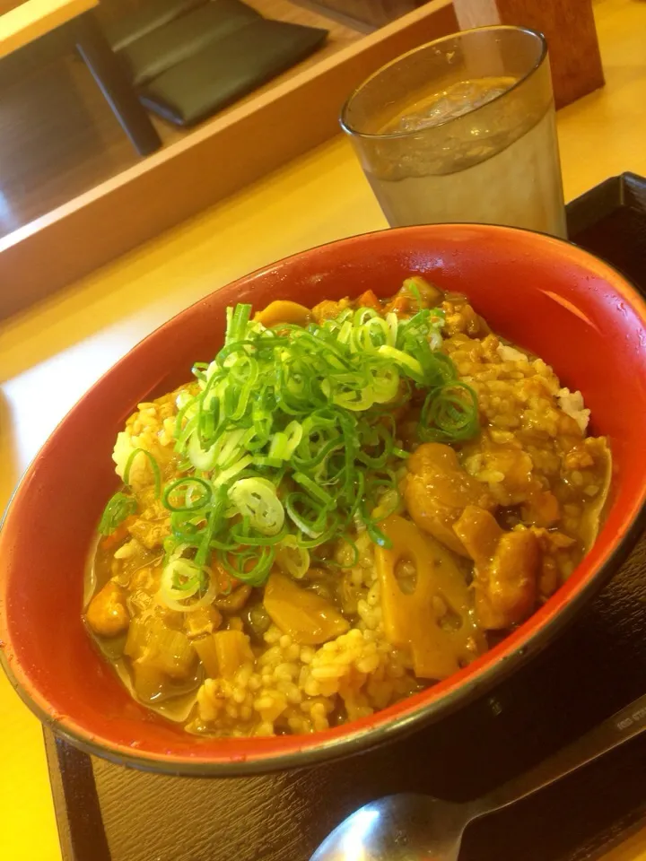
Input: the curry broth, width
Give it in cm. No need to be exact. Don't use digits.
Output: fourteen centimetres
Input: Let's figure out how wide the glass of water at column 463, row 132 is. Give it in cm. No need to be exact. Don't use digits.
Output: eight centimetres
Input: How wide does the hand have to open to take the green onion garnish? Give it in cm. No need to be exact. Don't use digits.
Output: eight centimetres
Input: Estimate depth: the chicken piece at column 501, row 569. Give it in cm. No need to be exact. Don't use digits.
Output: thirty centimetres
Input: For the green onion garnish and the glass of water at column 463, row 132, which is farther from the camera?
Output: the glass of water
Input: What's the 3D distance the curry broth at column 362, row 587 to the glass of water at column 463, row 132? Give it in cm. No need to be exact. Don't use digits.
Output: sixteen centimetres
